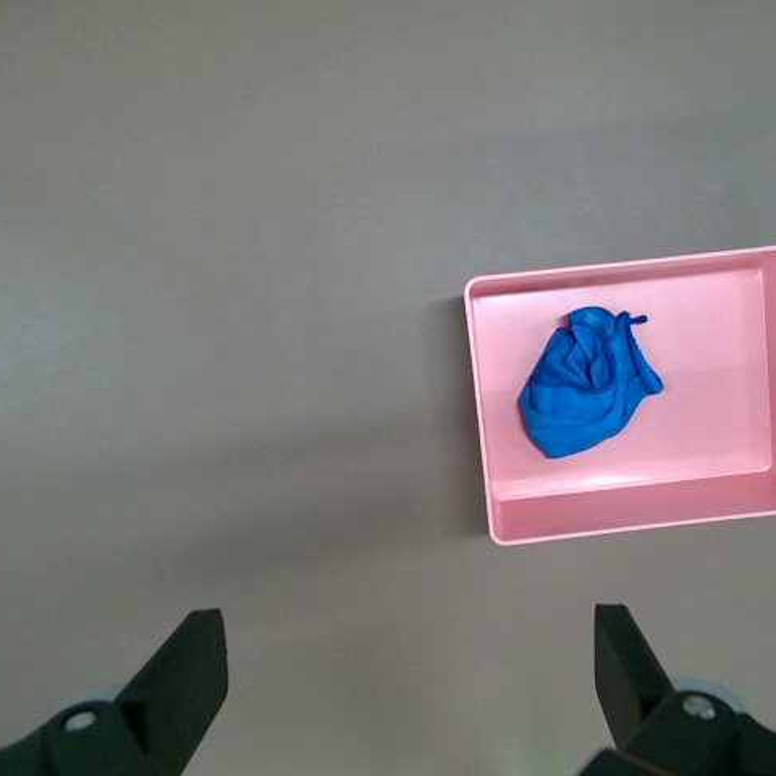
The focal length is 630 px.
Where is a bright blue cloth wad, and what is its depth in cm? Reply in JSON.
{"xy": [589, 380], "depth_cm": 60.8}
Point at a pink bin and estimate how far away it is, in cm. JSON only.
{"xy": [736, 440], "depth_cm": 65.0}
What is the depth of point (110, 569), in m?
0.663
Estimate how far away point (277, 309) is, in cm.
63.2
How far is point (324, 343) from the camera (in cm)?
63.7
